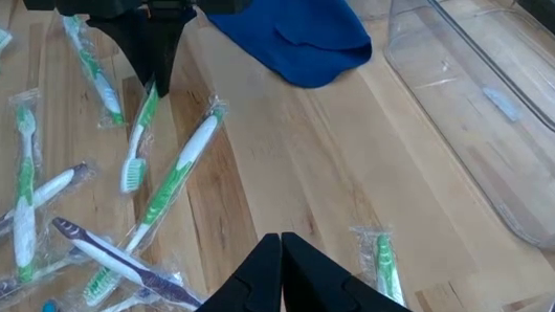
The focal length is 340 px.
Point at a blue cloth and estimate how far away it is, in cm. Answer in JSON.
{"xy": [303, 34], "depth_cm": 33.9}
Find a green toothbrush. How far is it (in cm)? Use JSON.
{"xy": [103, 284], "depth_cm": 22.1}
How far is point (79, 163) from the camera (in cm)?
28.9
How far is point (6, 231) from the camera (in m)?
0.256
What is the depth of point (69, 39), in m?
0.376
